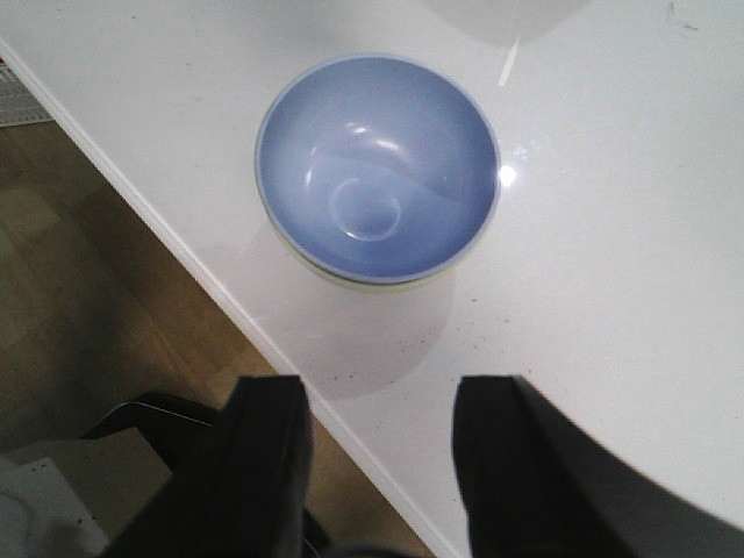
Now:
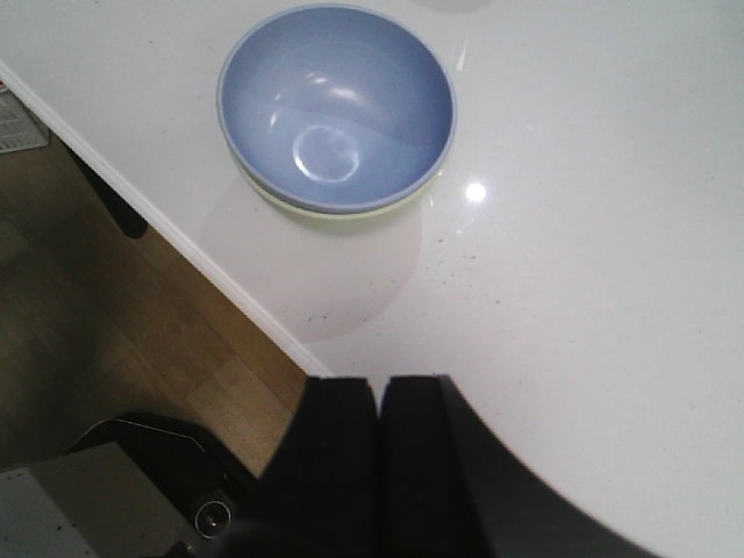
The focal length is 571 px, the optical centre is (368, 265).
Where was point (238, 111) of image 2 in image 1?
[277, 165]
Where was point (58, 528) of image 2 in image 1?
[79, 521]
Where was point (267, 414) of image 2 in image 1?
hidden
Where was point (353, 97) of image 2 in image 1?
[394, 147]
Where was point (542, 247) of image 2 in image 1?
[579, 314]
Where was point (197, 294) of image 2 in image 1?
hidden
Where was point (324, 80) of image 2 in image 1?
[365, 130]
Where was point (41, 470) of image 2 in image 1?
[63, 459]
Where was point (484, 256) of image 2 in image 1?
[518, 320]
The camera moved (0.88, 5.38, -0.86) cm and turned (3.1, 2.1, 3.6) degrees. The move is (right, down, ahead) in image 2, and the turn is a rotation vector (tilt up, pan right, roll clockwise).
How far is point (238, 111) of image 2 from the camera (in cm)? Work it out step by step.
Same point in image 1: (277, 165)
Lens distortion: small
Without the rotation = (277, 165) rotated by (-3.1, -2.1, -3.6) degrees = (251, 203)
Shift in y = 203 − 111 = 92 px
Pixels from centre = 203 − 265 = -62 px
Depth = (focal length × move down − pixels from centre × move ahead) / shift = (571 × 5.38 − (-62) × (-0.86)) / 92 = (3071.98 − 53.32) / 92 = 3018.66 / 92 = 32.8 cm
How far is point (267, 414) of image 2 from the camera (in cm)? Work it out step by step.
Same point in image 1: hidden, so can't triangulate
Depth ≈ 113.8 cm
